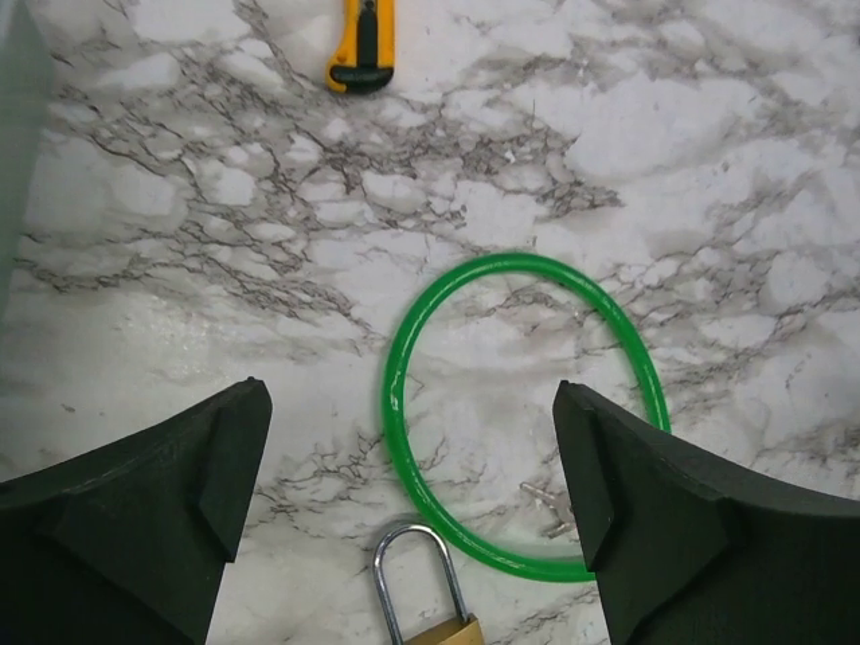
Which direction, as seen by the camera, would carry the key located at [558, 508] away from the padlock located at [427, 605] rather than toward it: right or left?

right

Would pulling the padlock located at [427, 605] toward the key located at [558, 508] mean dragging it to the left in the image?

no

